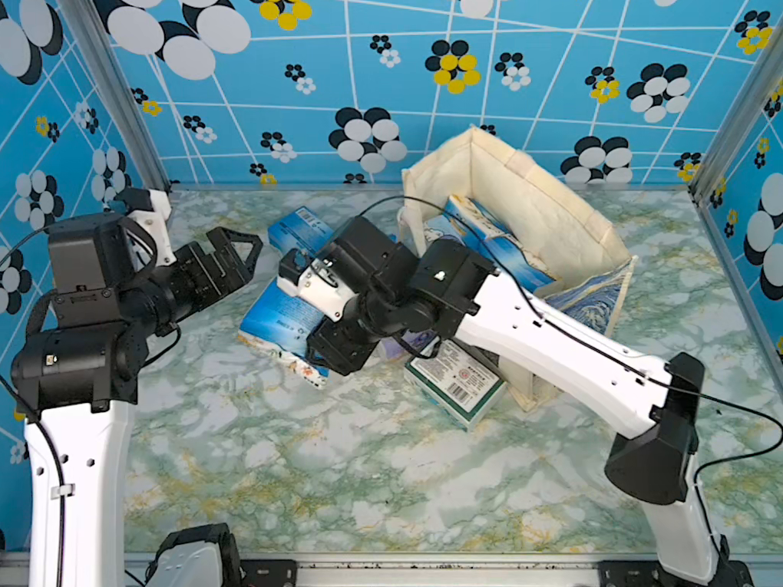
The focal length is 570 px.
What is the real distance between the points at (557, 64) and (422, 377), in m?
0.623
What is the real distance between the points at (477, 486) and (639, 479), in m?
0.383
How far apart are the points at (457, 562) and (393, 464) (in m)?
0.158
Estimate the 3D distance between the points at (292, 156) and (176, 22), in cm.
34.4
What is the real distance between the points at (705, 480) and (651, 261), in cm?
41.3
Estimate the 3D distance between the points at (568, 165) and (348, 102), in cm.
49.6
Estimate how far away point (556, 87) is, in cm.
108.5
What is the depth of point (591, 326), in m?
0.852
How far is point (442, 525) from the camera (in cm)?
80.8
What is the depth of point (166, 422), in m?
0.907
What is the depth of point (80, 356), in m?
0.426
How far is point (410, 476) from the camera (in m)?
0.853
